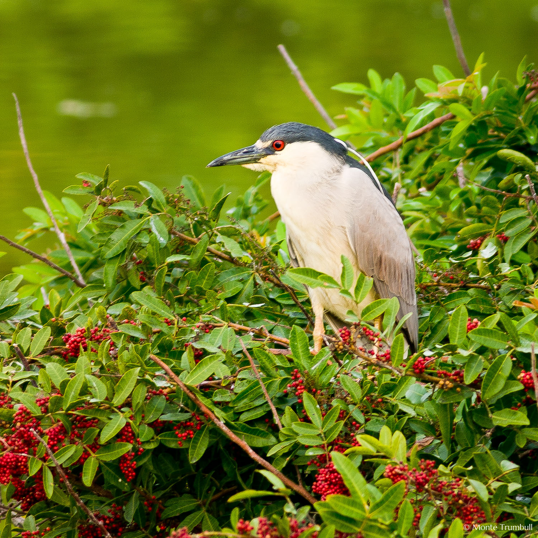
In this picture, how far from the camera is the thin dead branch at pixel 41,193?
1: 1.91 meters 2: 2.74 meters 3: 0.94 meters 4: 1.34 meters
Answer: 4: 1.34 meters
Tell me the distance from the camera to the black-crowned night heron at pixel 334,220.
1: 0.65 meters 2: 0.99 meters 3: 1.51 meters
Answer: 3: 1.51 meters
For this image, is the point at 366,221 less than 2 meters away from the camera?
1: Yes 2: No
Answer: 1: Yes
